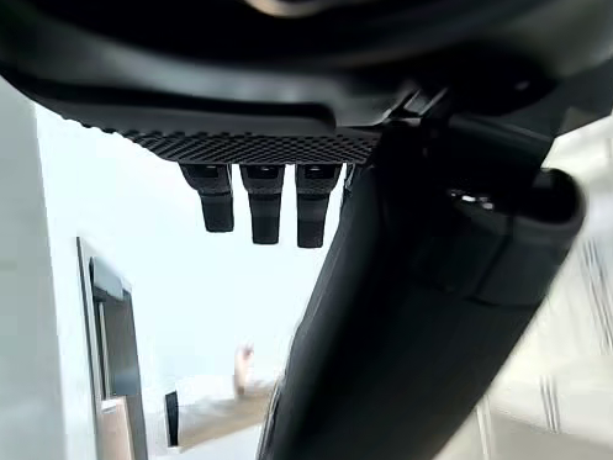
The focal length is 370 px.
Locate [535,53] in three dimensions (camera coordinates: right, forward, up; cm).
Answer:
(2.9, 4.9, 2.2)

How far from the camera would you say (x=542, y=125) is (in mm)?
56

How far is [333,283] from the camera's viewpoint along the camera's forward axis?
7.1 centimetres

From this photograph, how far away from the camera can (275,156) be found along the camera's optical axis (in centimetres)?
8.7

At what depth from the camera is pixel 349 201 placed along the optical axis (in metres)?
0.072

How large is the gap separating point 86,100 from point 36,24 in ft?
0.039

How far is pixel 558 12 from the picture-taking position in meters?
0.044

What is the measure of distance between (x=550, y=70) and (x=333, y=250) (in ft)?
0.142

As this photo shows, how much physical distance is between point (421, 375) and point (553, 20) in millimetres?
57

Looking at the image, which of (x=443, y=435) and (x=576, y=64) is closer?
(x=576, y=64)

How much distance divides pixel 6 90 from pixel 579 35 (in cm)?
35.9

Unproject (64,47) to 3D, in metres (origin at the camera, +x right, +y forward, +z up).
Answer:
(-0.031, 0.048, 0.024)

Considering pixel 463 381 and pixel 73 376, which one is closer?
pixel 463 381

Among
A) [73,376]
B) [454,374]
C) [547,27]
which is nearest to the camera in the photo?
[547,27]

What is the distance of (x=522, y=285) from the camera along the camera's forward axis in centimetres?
6.0

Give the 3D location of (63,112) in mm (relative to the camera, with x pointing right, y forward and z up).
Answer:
(-40, 61, 19)

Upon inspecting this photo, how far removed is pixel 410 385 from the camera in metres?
0.070

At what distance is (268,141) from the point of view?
0.247 ft

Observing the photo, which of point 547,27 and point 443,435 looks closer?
point 547,27

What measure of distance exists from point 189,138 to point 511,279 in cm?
6.3

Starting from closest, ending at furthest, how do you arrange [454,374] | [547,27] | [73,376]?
[547,27] → [454,374] → [73,376]

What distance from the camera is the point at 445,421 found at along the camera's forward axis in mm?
76
